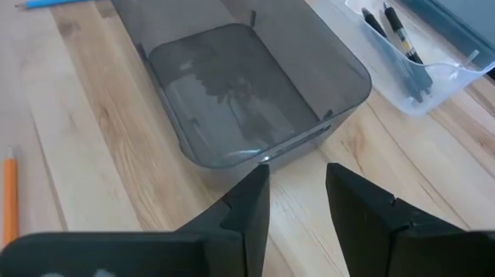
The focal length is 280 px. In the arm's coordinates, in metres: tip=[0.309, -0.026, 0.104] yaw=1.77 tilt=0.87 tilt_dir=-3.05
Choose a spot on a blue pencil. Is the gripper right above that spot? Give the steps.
Blue pencil: pixel (59, 1)
Where the gripper would land: (266, 225)
Error right in the picture ≈ -0.235 m
Error up in the picture ≈ 0.231 m
Picture right, in the arm's axes = (cos(yaw), sin(yaw)) = (cos(1.77), sin(1.77)) = (-0.198, 0.980)
Picture up, in the arm's axes = (-sin(yaw), cos(yaw)) = (-0.980, -0.198)
Move = error right · picture right + error up · picture up = -0.235 · (-0.198, 0.980) + 0.231 · (-0.980, -0.198) = (-0.180, -0.276) m
Goal = tip + move = (0.309, -0.026) + (-0.180, -0.276) = (0.129, -0.302) m
Distance to move = √((-0.180)² + (-0.276)²) = 0.330 m
Lined up (within 0.02 m)? 0.330 ≥ 0.02, so no
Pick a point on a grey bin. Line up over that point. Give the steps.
Grey bin: pixel (261, 80)
Where the gripper would land: (266, 225)
Error right in the picture ≈ -0.008 m
Error up in the picture ≈ 0.142 m
Picture right, in the arm's axes = (cos(yaw), sin(yaw)) = (cos(1.77), sin(1.77)) = (-0.198, 0.980)
Picture up, in the arm's axes = (-sin(yaw), cos(yaw)) = (-0.980, -0.198)
Move = error right · picture right + error up · picture up = -0.008 · (-0.198, 0.980) + 0.142 · (-0.980, -0.198) = (-0.138, -0.036) m
Goal = tip + move = (0.309, -0.026) + (-0.138, -0.036) = (0.171, -0.062) m
Distance to move = √((-0.138)² + (-0.036)²) = 0.143 m
Already lined up (within 0.02 m)? 0.143 ≥ 0.02, so no
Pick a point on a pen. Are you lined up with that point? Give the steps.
Pen: pixel (425, 81)
Where the gripper would land: (266, 225)
Error right in the picture ≈ 0.140 m
Error up in the picture ≈ 0.122 m
Picture right, in the arm's axes = (cos(yaw), sin(yaw)) = (cos(1.77), sin(1.77)) = (-0.198, 0.980)
Picture up, in the arm's axes = (-sin(yaw), cos(yaw)) = (-0.980, -0.198)
Move = error right · picture right + error up · picture up = 0.140 · (-0.198, 0.980) + 0.122 · (-0.980, -0.198) = (-0.147, 0.113) m
Goal = tip + move = (0.309, -0.026) + (-0.147, 0.113) = (0.162, 0.087) m
Distance to move = √((-0.147)² + 0.113²) = 0.185 m
Lined up (within 0.02 m)? 0.185 ≥ 0.02, so no
